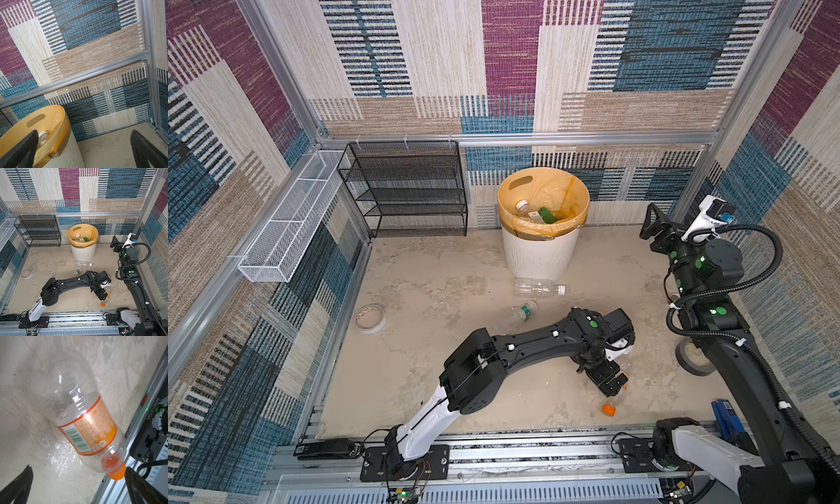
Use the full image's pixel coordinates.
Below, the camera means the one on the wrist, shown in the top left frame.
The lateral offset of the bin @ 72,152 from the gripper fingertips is 0.04m left.
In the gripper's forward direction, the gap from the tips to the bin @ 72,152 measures 0.14m.
